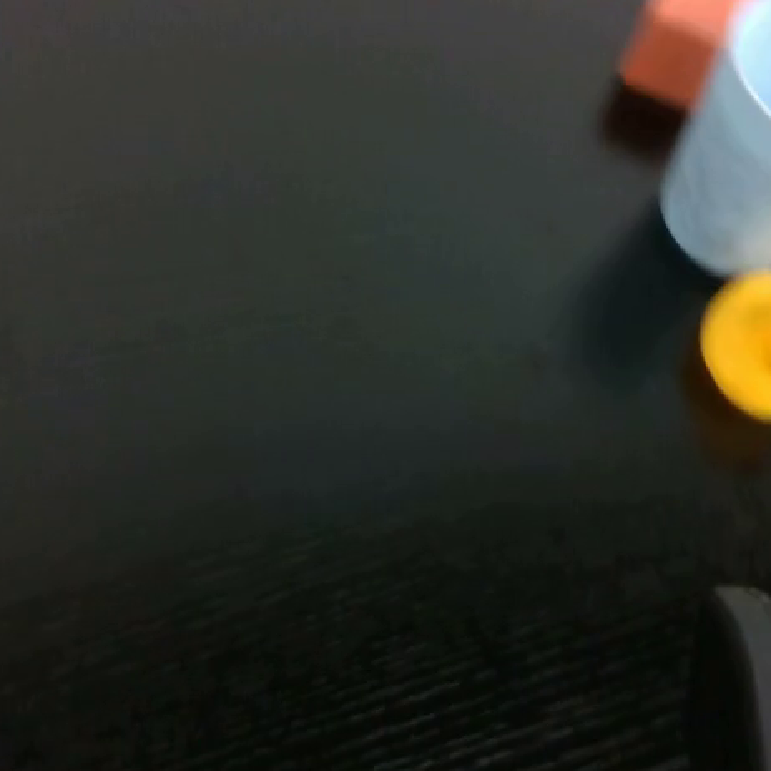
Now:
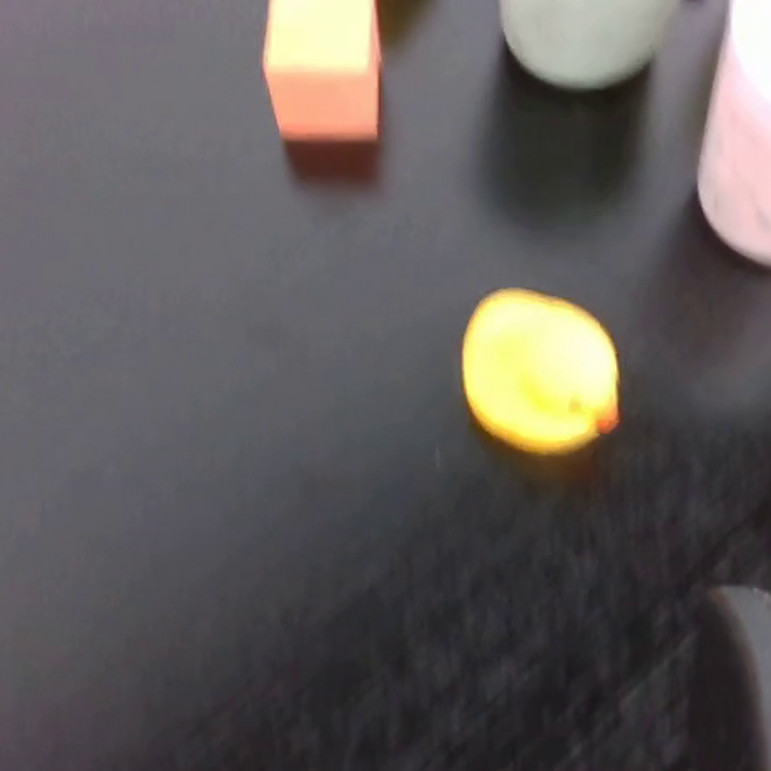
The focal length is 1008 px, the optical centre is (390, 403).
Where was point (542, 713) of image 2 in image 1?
[677, 618]
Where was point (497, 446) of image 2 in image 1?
[709, 395]
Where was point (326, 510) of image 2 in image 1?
[543, 385]
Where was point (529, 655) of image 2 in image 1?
[680, 569]
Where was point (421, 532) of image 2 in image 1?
[619, 435]
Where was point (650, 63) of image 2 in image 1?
out of view
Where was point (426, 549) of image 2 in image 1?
[619, 450]
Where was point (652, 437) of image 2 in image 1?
out of view
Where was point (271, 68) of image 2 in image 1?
[640, 11]
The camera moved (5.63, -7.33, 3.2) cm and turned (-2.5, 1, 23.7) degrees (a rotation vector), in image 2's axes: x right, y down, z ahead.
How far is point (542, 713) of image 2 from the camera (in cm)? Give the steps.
In image 1: (677, 618)
Lens distortion: small
Without the rotation = (677, 618) rotated by (2.5, -1, -23.7) degrees = (709, 445)
Parallax in y = 445 − 713 = -268 px
Pixels from centre = 445 − 403 = 42 px
Depth = (focal length × move down − pixels from centre × move ahead) ÷ parallax = (1008 × (-7.33) − 42 × 3.2) ÷ (-268) = (-7388.64 − 134.4) ÷ (-268) = -7523.04 ÷ (-268) = 28.1 cm
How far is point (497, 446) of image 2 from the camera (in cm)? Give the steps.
In image 1: (709, 395)
Lens distortion: small
Without the rotation = (709, 395) rotated by (2.5, -1, -23.7) degrees = (652, 228)
Parallax in y = 228 − 446 = -218 px
Pixels from centre = 228 − 403 = -175 px
Depth = (focal length × move down − pixels from centre × move ahead) ÷ parallax = (1008 × (-7.33) − (-175) × 3.2) ÷ (-218) = (-7388.64 − (-560)) ÷ (-218) = -6828.64 ÷ (-218) = 31.3 cm
